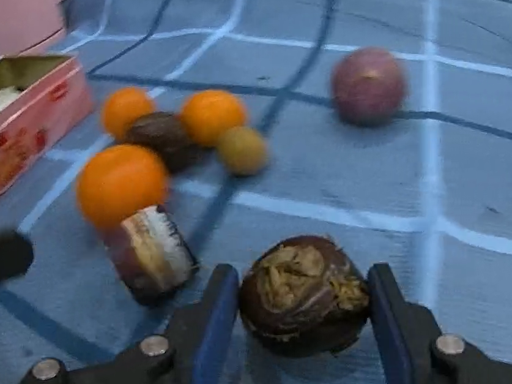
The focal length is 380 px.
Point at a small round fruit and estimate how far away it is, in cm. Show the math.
Pixel: (244, 154)
Opposite edges: (230, 128), (256, 173)
Size in the image = √((256 - 230)² + (173 - 128)²) = 52 px
Actual size ≈ 2.8 cm
Depth = focal length × actual size / size in the image = 380 × 2.8 / 52 = 20.5 cm
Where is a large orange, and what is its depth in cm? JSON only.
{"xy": [125, 179], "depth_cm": 15.7}
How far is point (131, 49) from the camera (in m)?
0.367
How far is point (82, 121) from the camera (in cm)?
25.9
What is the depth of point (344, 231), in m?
0.174
